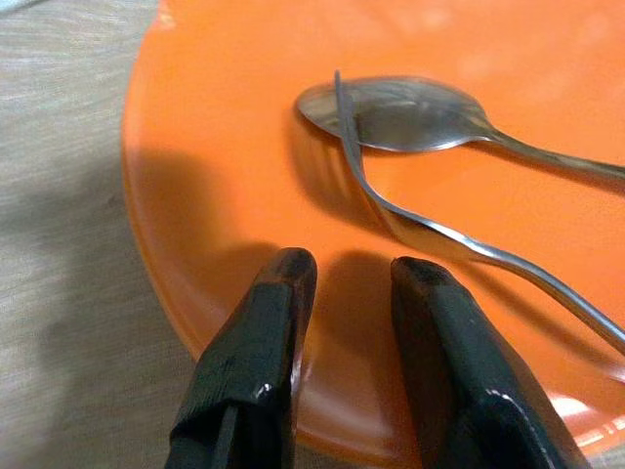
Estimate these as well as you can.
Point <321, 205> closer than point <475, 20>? Yes.
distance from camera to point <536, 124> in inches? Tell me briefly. 5.1 in or so.
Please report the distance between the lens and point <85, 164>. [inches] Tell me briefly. About 5.7 in.
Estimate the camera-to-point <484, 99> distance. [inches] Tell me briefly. 5.4 in or so.
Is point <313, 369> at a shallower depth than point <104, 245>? Yes.
